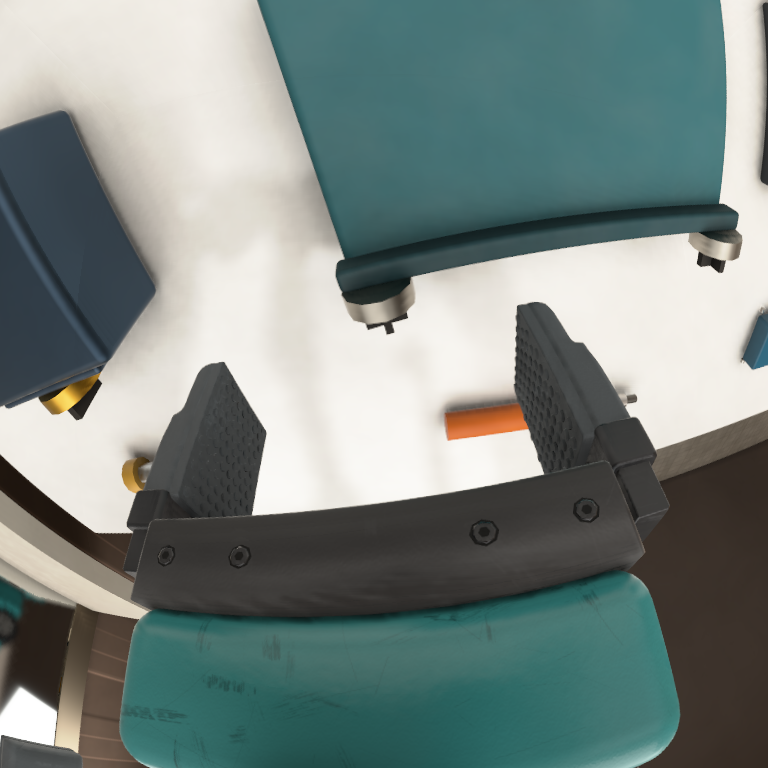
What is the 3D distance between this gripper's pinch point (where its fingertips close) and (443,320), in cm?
8.3

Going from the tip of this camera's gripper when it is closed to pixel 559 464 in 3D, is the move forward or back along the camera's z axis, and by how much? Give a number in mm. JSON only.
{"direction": "back", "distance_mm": 38}

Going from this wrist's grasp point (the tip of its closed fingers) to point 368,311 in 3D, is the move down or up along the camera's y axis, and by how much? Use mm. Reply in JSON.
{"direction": "up", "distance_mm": 22}

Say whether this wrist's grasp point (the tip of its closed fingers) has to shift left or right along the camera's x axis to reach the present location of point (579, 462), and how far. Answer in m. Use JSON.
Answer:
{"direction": "right", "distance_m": 0.048}

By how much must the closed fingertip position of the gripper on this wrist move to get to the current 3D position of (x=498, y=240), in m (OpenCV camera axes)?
(0.042, -0.046, -0.006)

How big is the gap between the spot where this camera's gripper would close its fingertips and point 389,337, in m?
0.080

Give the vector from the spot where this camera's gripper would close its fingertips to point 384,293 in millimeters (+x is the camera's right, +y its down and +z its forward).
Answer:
(3, -28, 0)

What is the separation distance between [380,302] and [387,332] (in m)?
0.017

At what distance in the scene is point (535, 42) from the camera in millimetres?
84

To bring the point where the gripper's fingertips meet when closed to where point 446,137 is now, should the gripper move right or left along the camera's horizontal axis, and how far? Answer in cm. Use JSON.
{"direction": "right", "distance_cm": 2.3}

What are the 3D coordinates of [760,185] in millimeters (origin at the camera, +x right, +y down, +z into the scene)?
(221, -116, 134)

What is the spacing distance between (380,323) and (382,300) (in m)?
0.019

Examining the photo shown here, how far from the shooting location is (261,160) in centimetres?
14.0

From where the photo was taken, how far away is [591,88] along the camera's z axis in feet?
0.306

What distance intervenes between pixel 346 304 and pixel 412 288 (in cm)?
2.4

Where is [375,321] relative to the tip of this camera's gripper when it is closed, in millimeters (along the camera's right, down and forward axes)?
(0, -19, 3)

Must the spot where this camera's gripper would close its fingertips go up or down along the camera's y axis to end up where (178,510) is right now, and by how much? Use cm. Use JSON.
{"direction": "down", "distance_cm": 3.5}

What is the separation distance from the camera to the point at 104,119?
11.4 centimetres

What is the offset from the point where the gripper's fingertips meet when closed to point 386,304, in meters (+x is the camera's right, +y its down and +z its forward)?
(0.004, -0.024, -0.002)

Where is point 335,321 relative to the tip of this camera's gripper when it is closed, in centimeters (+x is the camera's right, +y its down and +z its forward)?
(-2.2, -2.9, 6.8)
